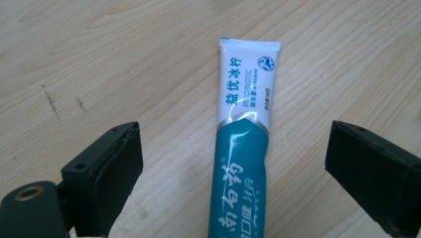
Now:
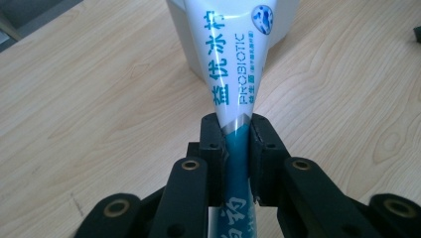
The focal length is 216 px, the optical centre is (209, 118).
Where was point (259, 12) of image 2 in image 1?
moved
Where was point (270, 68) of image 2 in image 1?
out of view
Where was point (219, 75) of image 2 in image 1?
moved
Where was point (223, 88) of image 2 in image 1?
moved
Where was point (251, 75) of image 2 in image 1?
moved
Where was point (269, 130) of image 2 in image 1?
on the gripper
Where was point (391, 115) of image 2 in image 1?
out of view
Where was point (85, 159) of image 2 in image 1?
[64, 46]
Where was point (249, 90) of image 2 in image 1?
moved
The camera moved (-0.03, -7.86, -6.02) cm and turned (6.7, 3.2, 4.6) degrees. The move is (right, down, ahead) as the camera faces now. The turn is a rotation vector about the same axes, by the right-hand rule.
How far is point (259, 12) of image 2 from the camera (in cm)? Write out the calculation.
Match in image 1: it moved, so can't triangulate
Estimated depth ≈ 8.6 cm
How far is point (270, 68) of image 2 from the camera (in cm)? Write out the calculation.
Match in image 1: out of view, so can't triangulate
Estimated depth ≈ 27.7 cm
